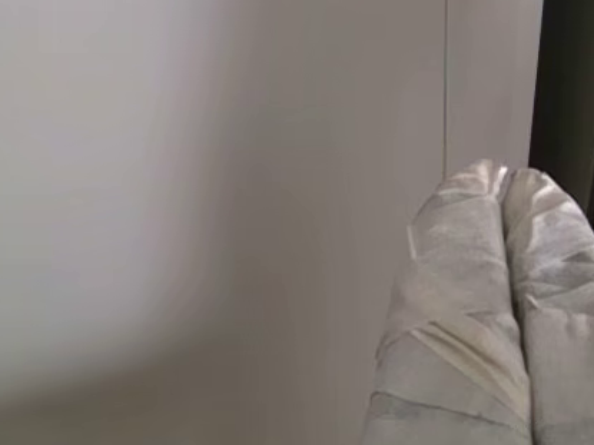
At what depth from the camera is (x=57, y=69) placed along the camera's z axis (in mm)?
403

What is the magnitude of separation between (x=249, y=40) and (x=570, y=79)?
0.769 ft

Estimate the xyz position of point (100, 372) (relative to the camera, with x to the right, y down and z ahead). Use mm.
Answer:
(-105, 82, 529)

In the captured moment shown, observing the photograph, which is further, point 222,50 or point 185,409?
point 185,409

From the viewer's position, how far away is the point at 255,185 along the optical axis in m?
0.499

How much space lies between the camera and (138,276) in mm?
497

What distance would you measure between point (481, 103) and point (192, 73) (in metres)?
0.190

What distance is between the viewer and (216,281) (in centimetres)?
53.0

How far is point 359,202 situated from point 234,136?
10.6 cm

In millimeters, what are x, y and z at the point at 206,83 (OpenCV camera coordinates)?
(-40, -64, 444)

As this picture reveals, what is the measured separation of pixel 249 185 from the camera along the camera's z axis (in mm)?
497

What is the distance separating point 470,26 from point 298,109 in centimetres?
10.7

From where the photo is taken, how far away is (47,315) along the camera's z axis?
1.590 ft

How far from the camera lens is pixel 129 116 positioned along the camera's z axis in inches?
17.11

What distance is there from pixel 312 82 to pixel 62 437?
0.808 feet

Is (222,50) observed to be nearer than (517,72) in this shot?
Yes

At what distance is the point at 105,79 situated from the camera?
41.7 centimetres

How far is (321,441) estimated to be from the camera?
68.9cm

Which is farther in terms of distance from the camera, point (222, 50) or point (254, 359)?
point (254, 359)

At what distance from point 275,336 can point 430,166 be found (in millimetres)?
141

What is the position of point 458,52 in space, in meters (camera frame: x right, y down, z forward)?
(0.089, -0.093, 0.510)
